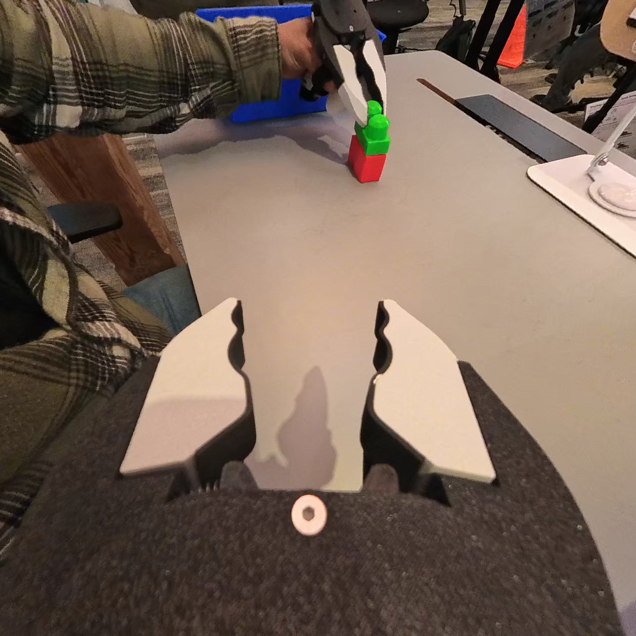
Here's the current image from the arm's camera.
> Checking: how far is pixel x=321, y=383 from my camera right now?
256 millimetres from the camera.
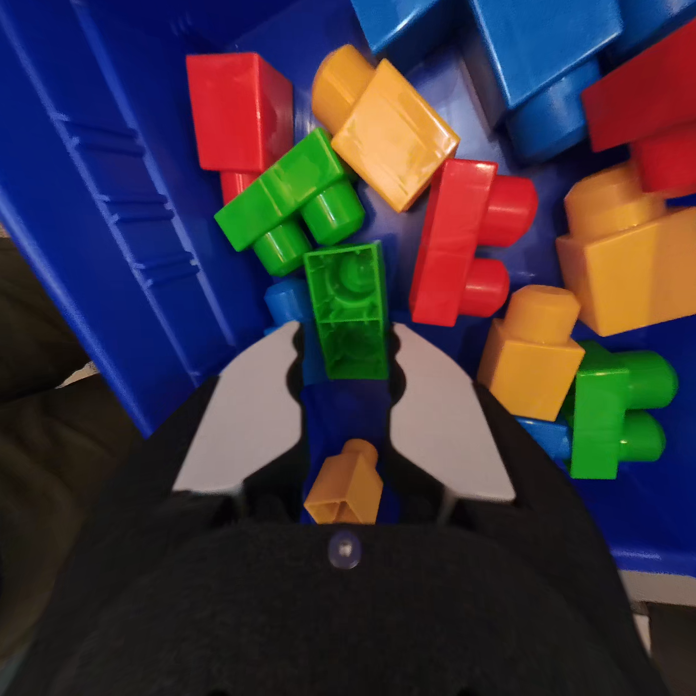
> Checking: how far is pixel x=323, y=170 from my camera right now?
117 millimetres from the camera.
